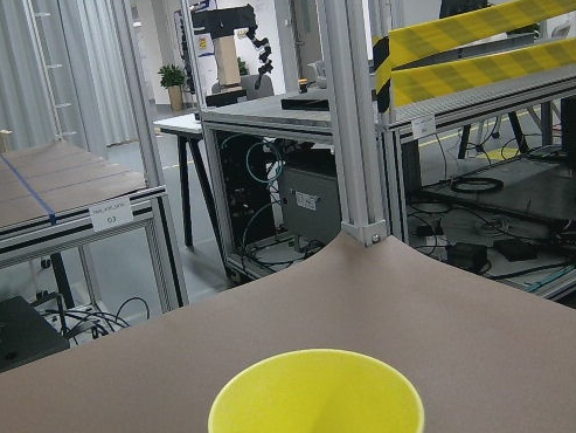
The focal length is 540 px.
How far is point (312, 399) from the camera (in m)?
0.239
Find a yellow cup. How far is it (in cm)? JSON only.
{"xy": [314, 405], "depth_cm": 23.9}
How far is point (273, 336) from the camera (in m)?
0.425
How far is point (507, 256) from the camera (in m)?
2.141
